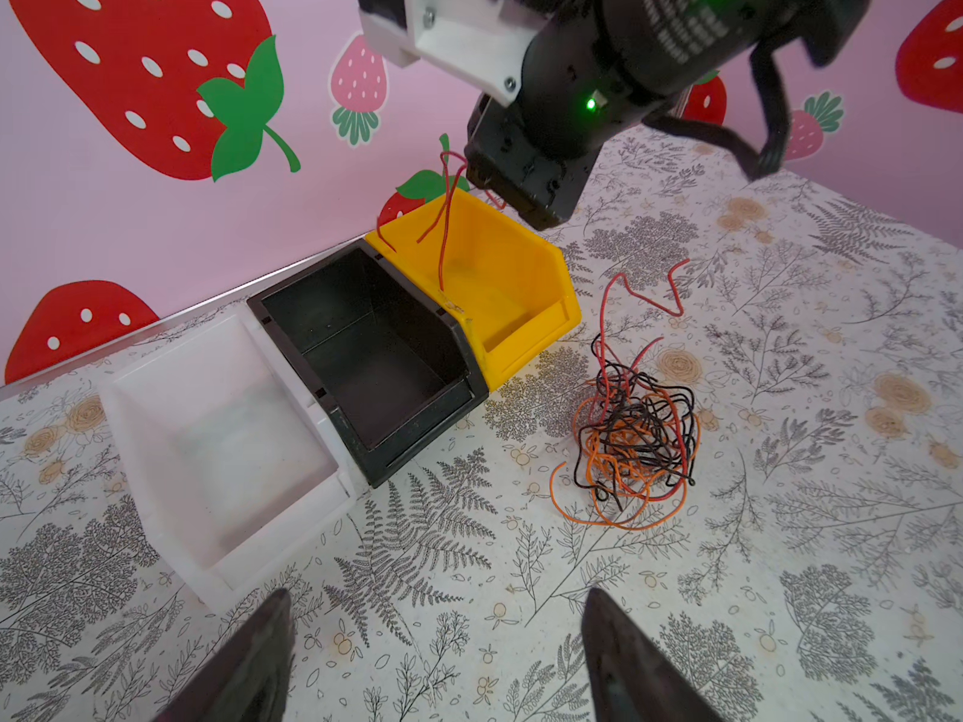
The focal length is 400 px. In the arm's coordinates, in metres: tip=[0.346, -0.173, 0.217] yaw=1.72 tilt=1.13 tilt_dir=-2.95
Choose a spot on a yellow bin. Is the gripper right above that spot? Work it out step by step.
Yellow bin: pixel (511, 300)
Going straight down, the gripper lands at: (463, 678)
Error right in the image ≈ 0.066 m
Error up in the image ≈ 0.311 m
Image right, in the arm's axes = (cos(yaw), sin(yaw)) = (cos(1.72), sin(1.72)) = (-0.149, 0.989)
Image up, in the arm's axes = (-sin(yaw), cos(yaw)) = (-0.989, -0.149)
Move = error right × image right + error up × image up = 0.066 × (-0.149, 0.989) + 0.311 × (-0.989, -0.149) = (-0.317, 0.019) m
Target = tip + move = (0.346, -0.173) + (-0.317, 0.019) = (0.029, -0.154) m
Length of the move = √((-0.317)² + 0.019²) = 0.318 m
Lined up (within 0.02 m)? 0.318 ≥ 0.02, so no
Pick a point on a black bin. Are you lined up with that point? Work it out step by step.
Black bin: pixel (378, 350)
Going straight down, the gripper lands at: (463, 678)
Error right in the image ≈ -0.074 m
Error up in the image ≈ 0.255 m
Image right, in the arm's axes = (cos(yaw), sin(yaw)) = (cos(1.72), sin(1.72)) = (-0.149, 0.989)
Image up, in the arm's axes = (-sin(yaw), cos(yaw)) = (-0.989, -0.149)
Move = error right × image right + error up × image up = -0.074 × (-0.149, 0.989) + 0.255 × (-0.989, -0.149) = (-0.241, -0.111) m
Target = tip + move = (0.346, -0.173) + (-0.241, -0.111) = (0.105, -0.284) m
Length of the move = √((-0.241)² + (-0.111)²) = 0.265 m
Lined up (within 0.02 m)? 0.265 ≥ 0.02, so no
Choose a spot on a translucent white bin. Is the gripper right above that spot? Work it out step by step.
Translucent white bin: pixel (237, 461)
Going straight down, the gripper lands at: (463, 678)
Error right in the image ≈ -0.187 m
Error up in the image ≈ 0.146 m
Image right, in the arm's axes = (cos(yaw), sin(yaw)) = (cos(1.72), sin(1.72)) = (-0.149, 0.989)
Image up, in the arm's axes = (-sin(yaw), cos(yaw)) = (-0.989, -0.149)
Move = error right × image right + error up × image up = -0.187 × (-0.149, 0.989) + 0.146 × (-0.989, -0.149) = (-0.117, -0.207) m
Target = tip + move = (0.346, -0.173) + (-0.117, -0.207) = (0.229, -0.380) m
Length of the move = √((-0.117)² + (-0.207)²) = 0.238 m
Lined up (within 0.02 m)? 0.238 ≥ 0.02, so no
